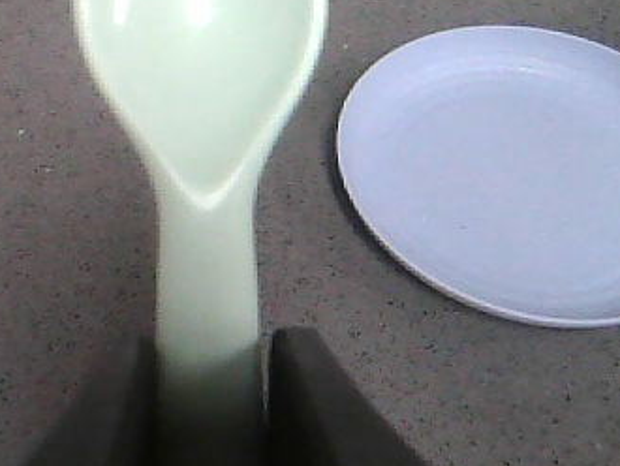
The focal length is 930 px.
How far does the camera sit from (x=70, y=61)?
61.3 cm

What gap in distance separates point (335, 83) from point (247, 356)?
1.684 feet

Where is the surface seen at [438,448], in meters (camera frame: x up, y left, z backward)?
(-0.103, -0.061, -0.467)

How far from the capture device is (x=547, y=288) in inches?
20.38

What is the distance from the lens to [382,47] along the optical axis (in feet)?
2.098

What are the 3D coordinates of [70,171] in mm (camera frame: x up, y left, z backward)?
(37, 146, -555)

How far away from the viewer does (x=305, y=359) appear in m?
0.108

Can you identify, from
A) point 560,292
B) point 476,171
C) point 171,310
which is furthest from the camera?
point 476,171

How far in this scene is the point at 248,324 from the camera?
0.384 feet

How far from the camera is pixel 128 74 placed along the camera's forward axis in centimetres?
12.7

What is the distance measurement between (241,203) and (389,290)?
403 mm

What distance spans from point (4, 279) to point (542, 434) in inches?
11.46

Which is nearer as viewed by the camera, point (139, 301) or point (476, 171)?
point (139, 301)

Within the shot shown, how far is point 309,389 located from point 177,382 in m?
0.020

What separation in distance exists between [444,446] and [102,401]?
1.282ft

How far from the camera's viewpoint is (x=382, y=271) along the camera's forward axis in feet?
1.727

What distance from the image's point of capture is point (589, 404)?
0.488m

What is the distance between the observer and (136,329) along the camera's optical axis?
1.617ft

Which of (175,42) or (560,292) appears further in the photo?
(560,292)

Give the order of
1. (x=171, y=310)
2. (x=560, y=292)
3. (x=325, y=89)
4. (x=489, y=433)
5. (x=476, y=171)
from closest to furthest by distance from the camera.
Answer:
(x=171, y=310) → (x=489, y=433) → (x=560, y=292) → (x=476, y=171) → (x=325, y=89)

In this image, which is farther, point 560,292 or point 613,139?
point 613,139

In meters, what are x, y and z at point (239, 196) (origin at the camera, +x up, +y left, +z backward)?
(0.005, 0.009, -0.121)
